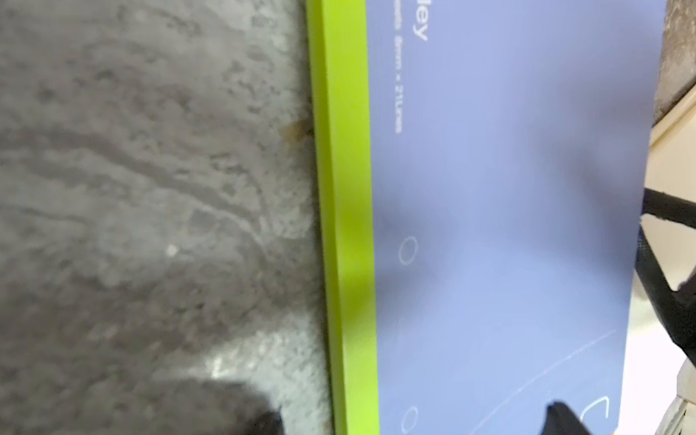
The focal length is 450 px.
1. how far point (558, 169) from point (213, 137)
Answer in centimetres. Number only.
10.8
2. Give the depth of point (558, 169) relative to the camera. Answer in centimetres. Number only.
13.8
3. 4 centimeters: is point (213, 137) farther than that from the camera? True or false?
True.
